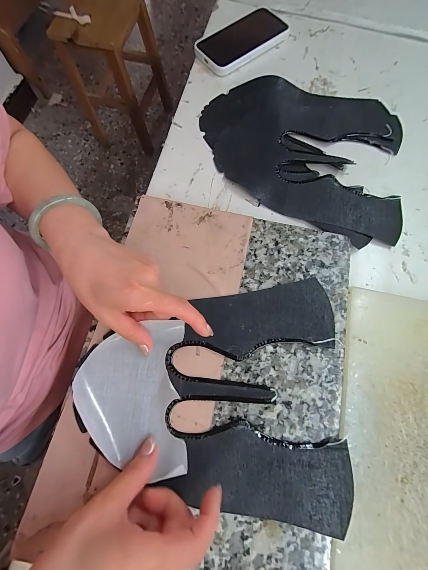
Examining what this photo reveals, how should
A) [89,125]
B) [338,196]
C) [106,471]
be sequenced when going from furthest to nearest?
[89,125], [338,196], [106,471]

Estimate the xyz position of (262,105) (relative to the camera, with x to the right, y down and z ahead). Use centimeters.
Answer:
(7.5, -28.1, 38.6)

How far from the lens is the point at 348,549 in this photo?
221 millimetres

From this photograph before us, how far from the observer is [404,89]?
410 mm

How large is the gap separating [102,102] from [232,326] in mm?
1193

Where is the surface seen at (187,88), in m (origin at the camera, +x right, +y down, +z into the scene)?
(-0.044, -0.330, 0.415)

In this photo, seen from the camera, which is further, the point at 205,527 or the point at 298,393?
the point at 298,393

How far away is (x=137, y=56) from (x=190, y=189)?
45.17 inches

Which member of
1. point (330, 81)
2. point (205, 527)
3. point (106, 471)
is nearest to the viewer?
point (205, 527)

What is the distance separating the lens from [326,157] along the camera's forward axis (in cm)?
36.2

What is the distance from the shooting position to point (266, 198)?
346mm

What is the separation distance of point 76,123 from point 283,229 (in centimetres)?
146.9

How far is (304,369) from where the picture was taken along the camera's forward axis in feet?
0.86

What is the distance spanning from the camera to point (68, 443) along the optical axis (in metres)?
0.24

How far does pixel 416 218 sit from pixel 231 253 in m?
0.27

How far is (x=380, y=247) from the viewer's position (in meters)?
0.33

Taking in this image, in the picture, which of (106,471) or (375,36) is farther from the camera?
(375,36)

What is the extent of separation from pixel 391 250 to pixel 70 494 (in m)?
0.45

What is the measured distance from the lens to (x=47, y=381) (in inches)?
12.16

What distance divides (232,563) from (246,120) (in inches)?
21.03

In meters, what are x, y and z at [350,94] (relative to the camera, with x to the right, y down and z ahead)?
(0.226, -0.317, 0.410)

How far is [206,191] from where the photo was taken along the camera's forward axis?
0.35 meters

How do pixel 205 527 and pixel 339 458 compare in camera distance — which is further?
pixel 339 458
